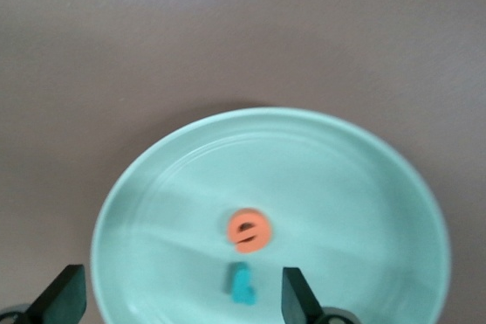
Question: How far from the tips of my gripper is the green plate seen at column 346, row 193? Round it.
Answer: approx. 10 cm

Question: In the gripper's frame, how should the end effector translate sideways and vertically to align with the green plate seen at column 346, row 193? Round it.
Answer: right by 9 cm; up by 3 cm

